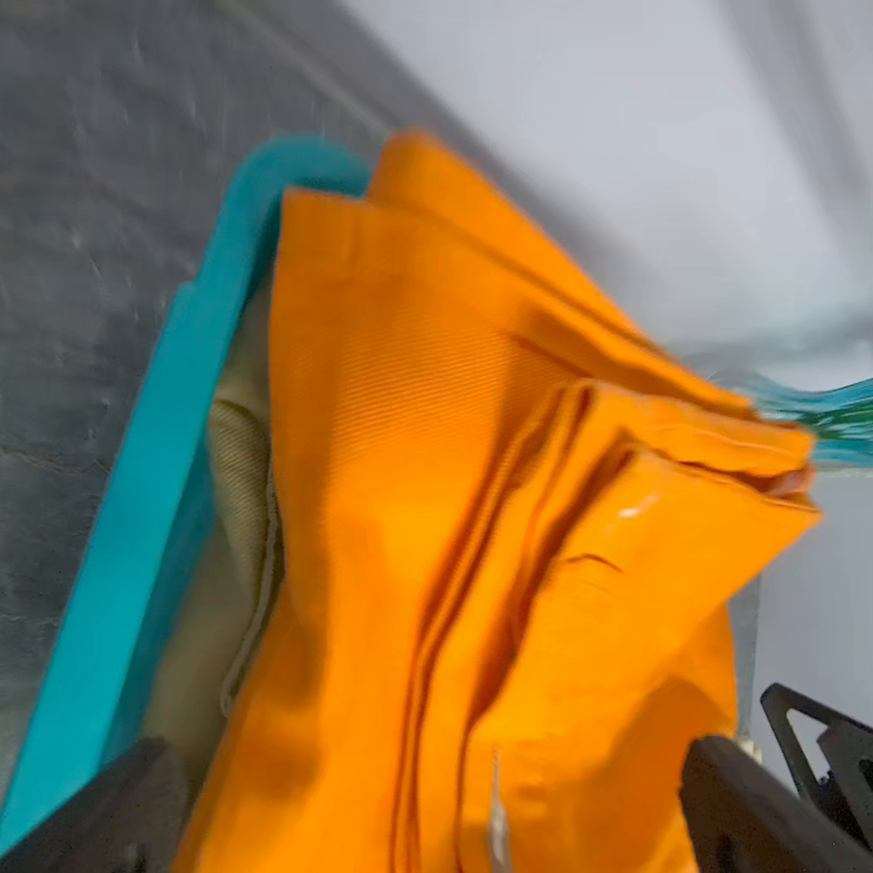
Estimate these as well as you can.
- Please find the distance between the teal basket at [152, 525] and the gripper's fingertips.
- 3.3 inches
